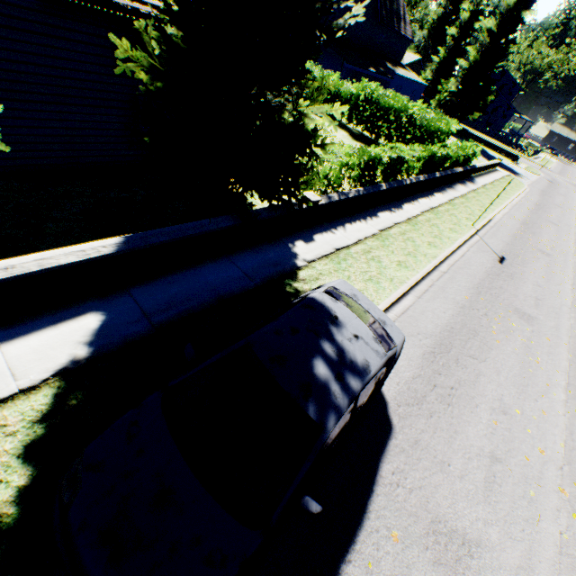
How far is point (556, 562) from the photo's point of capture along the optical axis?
4.26 metres

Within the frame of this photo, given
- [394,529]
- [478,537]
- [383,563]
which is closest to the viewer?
[383,563]

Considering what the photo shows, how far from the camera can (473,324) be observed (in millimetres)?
8039

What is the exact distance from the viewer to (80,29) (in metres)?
5.71

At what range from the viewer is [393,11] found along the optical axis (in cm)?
3538

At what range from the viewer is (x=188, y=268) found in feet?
19.6

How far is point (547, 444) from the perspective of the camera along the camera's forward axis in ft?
19.1

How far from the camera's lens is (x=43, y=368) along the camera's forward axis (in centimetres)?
386

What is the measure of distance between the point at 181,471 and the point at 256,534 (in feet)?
2.88

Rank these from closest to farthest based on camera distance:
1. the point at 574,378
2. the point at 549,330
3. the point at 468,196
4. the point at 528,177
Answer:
the point at 574,378, the point at 549,330, the point at 468,196, the point at 528,177

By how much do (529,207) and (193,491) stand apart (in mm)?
27551

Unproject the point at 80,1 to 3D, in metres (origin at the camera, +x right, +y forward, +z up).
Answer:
(-3.85, 5.34, 5.32)

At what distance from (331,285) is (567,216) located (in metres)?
29.0

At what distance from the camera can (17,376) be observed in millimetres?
3705

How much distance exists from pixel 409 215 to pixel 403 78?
32.4m

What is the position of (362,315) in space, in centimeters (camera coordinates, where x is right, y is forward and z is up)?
(116, 449, -43)

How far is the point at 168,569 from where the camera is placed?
2344 millimetres

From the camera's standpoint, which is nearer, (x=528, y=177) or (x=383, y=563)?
(x=383, y=563)

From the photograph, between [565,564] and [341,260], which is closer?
[565,564]

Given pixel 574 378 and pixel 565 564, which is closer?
pixel 565 564

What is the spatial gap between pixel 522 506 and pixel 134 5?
38.4ft

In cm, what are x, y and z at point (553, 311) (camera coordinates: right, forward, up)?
(935, 1016, -84)

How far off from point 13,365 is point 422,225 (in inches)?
497
